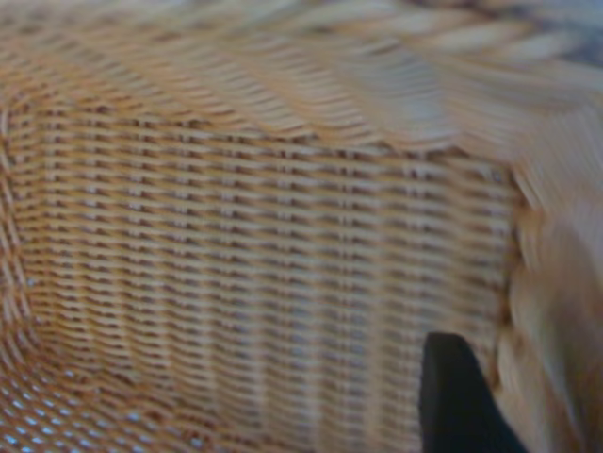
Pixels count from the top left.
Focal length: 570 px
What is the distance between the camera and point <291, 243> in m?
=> From the viewpoint of this photo, point <291, 243> is 0.208 meters away.
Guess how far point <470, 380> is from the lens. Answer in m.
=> The image puts point <470, 380> at a depth of 0.102 meters.
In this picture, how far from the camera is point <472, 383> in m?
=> From the viewpoint of this photo, point <472, 383> is 0.101 meters away.
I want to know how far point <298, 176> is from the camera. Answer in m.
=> Looking through the camera, point <298, 176> is about 0.198 meters away.
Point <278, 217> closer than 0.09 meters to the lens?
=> No.
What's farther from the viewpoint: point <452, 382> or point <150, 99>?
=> Depth comparison of point <452, 382> and point <150, 99>: the farther is point <150, 99>.
